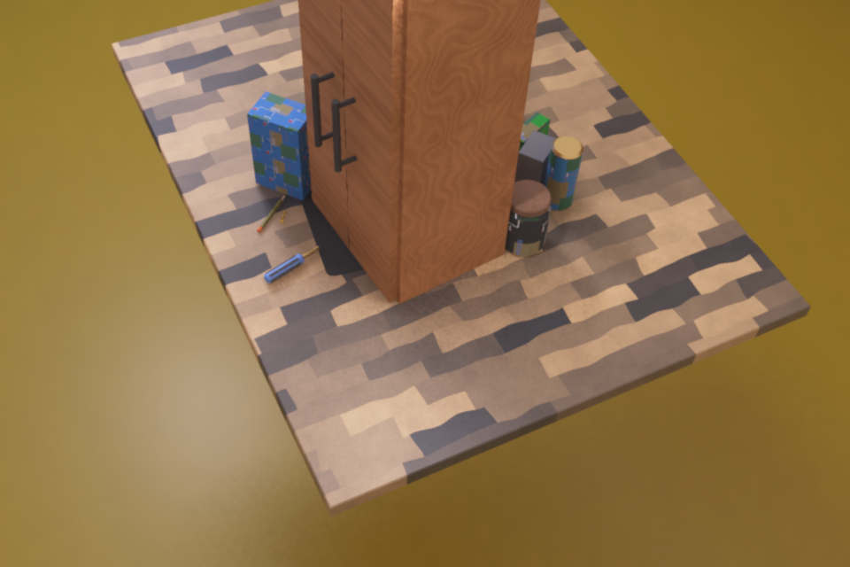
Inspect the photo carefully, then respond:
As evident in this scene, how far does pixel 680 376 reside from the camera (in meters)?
2.725

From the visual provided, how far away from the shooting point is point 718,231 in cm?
185.5

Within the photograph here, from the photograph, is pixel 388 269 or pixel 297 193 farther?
pixel 297 193

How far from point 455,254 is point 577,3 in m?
2.168

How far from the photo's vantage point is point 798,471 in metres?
2.570

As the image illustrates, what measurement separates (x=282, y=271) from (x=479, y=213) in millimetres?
336

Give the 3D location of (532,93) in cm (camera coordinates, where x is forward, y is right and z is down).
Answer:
(205.4, 20.4, -36.1)

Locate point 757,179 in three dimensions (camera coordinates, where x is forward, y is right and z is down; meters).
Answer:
(3.161, 0.972, -0.304)

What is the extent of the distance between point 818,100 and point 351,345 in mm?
2267

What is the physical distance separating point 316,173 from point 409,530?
3.290ft

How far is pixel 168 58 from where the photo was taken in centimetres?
207.9

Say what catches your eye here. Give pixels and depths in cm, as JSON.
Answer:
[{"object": "screwdriver", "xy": [287, 266], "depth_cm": 175.3}, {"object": "can", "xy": [563, 171], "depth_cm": 179.0}]

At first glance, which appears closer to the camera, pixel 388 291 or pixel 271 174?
pixel 388 291

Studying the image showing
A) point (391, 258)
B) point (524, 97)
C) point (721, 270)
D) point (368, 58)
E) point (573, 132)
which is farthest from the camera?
point (573, 132)

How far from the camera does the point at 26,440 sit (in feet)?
8.366

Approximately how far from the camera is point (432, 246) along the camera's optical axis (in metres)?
1.669

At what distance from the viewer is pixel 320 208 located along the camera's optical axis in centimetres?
184.0

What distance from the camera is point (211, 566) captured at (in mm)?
2375
